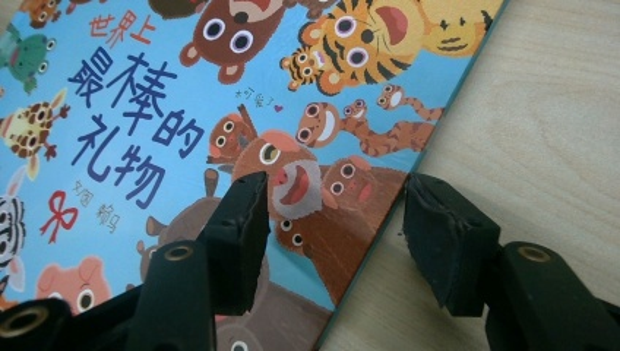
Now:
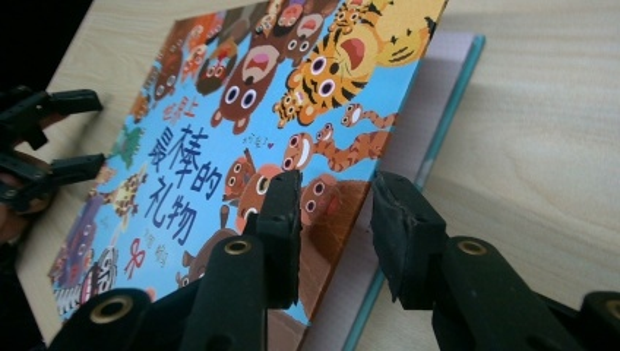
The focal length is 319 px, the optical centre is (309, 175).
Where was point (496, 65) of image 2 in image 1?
[536, 19]
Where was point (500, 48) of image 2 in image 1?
[543, 0]
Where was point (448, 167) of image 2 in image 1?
[465, 135]
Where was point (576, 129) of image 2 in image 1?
out of view
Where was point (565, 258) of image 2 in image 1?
[592, 254]
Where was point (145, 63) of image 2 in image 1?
out of view
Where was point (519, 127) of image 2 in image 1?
[555, 98]
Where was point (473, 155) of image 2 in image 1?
[496, 124]
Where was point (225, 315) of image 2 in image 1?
on the gripper
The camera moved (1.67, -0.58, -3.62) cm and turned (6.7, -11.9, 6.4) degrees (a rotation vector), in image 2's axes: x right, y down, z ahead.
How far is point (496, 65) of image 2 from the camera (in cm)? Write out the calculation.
In image 1: (536, 19)
Lens distortion: small
Without the rotation = (536, 19) rotated by (-6.7, 11.9, -6.4) degrees = (615, 9)
Shift in x = 615 - 496 = 119 px
Pixels from centre = 615 - 309 = 306 px
Depth = (focal length * move right - pixels from centre * move ahead) / shift = (319 * 1.67 - 306 * (-3.62)) / 119 = (532.73 - (-1107.72)) / 119 = 1640.45 / 119 = 13.8 cm
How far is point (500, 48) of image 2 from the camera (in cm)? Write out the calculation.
In image 1: (543, 0)
Lens distortion: small
Without the rotation = (543, 0) rotated by (-6.7, 11.9, -6.4) degrees = (619, -13)
Shift in x = 619 - 500 = 119 px
Pixels from centre = 619 - 309 = 310 px
Depth = (focal length * move right - pixels from centre * move ahead) / shift = (319 * 1.67 - 310 * (-3.62)) / 119 = (532.73 - (-1122.2)) / 119 = 1654.93 / 119 = 13.9 cm
